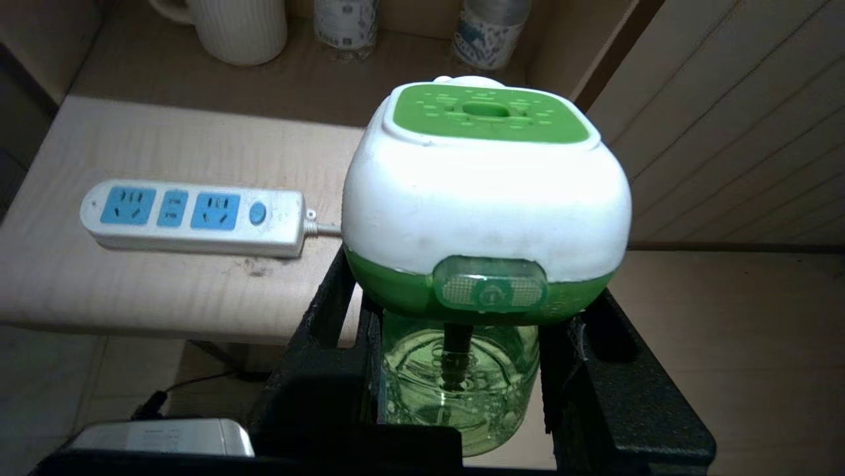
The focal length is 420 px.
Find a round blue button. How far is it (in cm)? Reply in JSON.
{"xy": [256, 210], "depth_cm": 34.7}
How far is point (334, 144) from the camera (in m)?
0.424
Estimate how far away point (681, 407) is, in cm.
7.6
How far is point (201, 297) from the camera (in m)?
0.348
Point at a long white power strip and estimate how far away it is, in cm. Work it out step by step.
Location: (150, 215)
Endpoints: (208, 252), (211, 186)
Span in the image = sqrt((211 - 208)**2 + (252 - 186)**2) = 66 px
Real span ~ 5.6 cm
Depth = focal length * real span / span in the image = 420 * 5.6 / 66 = 35.6 cm
